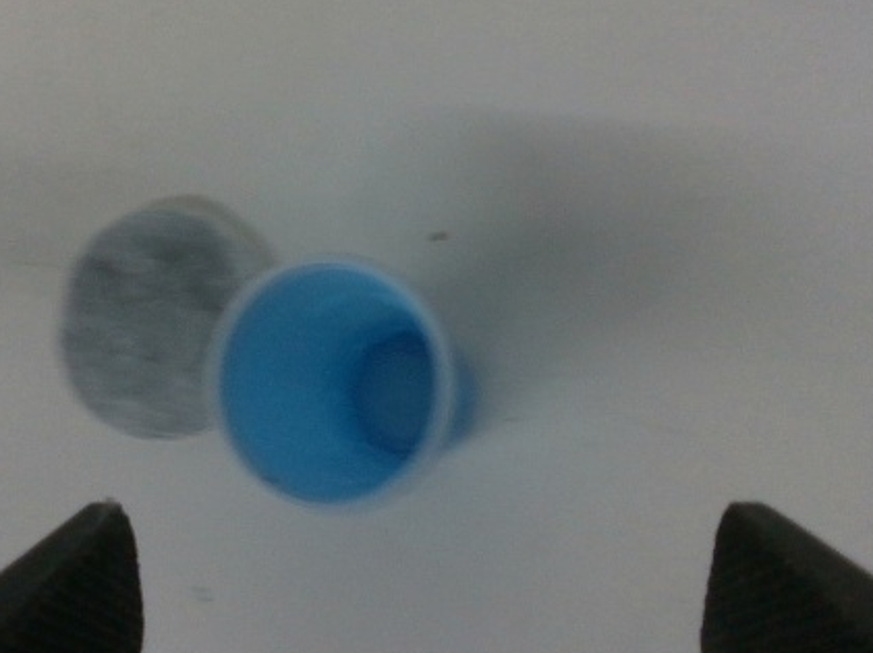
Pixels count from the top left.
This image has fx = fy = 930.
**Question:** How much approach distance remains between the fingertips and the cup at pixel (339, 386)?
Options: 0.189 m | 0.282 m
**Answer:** 0.189 m

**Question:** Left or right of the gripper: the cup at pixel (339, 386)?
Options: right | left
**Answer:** left

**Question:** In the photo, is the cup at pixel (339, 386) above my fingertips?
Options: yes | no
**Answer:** yes

